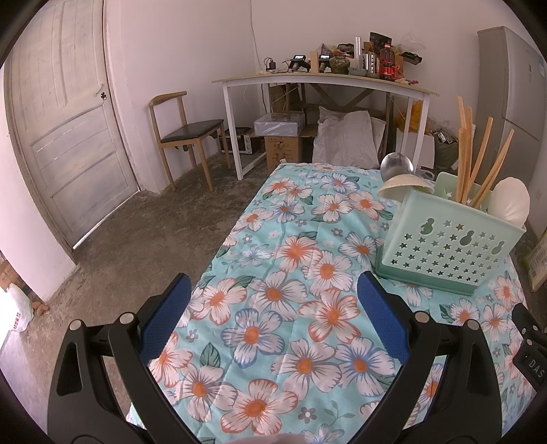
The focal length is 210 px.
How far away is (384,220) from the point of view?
1.044ft

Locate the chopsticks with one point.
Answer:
(475, 164)

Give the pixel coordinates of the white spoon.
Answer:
[511, 203]

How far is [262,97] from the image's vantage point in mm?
2074

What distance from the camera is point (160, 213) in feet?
4.070

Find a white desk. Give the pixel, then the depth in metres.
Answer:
(325, 82), 0.835 metres

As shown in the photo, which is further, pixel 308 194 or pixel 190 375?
pixel 308 194

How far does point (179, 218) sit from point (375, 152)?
1424 millimetres

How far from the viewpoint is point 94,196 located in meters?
1.127

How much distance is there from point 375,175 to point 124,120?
62.17 inches

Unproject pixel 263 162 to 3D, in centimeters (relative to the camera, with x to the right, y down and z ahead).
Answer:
(-9.3, -44.5, 166.9)

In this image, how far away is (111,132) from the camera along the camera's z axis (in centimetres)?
110.8

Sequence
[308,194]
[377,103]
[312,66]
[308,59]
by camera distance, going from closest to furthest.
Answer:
[308,194]
[312,66]
[308,59]
[377,103]

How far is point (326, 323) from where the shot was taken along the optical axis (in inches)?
8.04

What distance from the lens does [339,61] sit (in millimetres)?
960

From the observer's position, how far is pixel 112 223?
1.198 m

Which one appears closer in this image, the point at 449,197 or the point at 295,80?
the point at 449,197

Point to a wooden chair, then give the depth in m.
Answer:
(185,133), 1.232 m

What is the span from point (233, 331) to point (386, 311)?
0.181 meters

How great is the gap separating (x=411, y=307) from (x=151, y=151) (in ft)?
5.425

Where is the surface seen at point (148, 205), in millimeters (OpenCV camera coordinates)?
(-912, -86, 1324)
